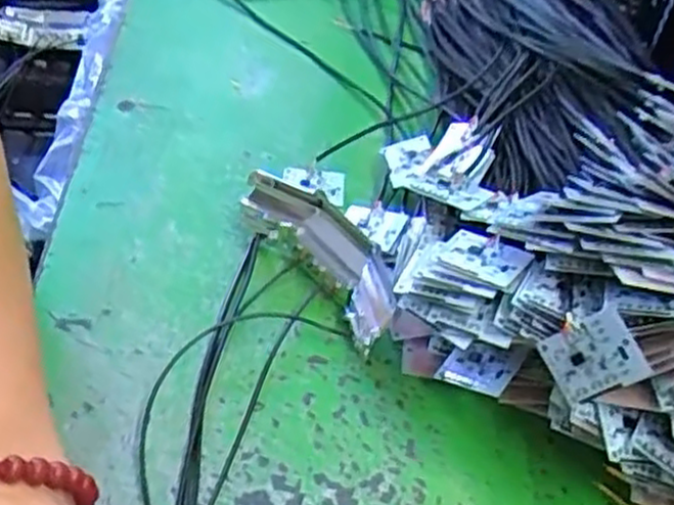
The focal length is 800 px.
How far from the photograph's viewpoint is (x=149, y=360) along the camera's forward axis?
335 mm

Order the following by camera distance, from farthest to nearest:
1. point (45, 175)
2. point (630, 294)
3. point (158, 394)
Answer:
point (45, 175), point (158, 394), point (630, 294)

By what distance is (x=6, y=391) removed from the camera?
0.876 feet

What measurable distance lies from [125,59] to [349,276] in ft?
0.73

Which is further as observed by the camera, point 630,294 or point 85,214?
point 85,214

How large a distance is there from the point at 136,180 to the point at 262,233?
7.5cm

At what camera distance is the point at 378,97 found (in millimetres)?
469

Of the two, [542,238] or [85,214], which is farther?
[85,214]

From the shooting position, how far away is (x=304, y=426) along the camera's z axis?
32.3 centimetres

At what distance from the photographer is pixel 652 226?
0.934ft

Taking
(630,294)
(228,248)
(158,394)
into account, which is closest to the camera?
(630,294)

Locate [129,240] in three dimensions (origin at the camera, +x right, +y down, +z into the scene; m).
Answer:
(-0.098, -0.006, 0.375)

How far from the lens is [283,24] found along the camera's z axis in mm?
525

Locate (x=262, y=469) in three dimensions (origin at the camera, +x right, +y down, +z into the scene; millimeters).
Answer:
(-29, 83, 307)

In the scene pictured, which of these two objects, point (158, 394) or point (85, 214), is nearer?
point (158, 394)

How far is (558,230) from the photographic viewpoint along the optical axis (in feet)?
0.95

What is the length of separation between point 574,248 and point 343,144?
0.540ft

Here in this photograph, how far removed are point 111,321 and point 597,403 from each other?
20.1cm

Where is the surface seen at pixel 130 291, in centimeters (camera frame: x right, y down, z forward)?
(-9.2, 1.8, 35.7)

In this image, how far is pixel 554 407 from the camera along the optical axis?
0.29 meters

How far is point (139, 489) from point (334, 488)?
0.239 feet

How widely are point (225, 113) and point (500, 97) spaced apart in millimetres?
153

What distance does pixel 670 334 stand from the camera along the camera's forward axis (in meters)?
0.27
